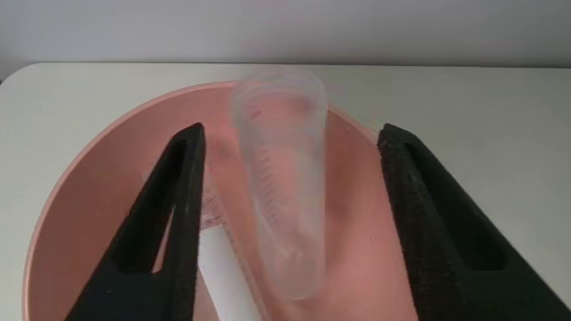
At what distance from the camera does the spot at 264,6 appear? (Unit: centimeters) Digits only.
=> 24
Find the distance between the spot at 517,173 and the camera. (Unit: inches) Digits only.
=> 10
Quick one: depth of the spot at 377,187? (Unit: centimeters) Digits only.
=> 19
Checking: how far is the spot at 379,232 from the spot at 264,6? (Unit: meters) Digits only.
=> 0.13
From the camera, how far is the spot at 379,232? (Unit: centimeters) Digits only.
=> 19
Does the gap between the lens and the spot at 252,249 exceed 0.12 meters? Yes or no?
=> yes
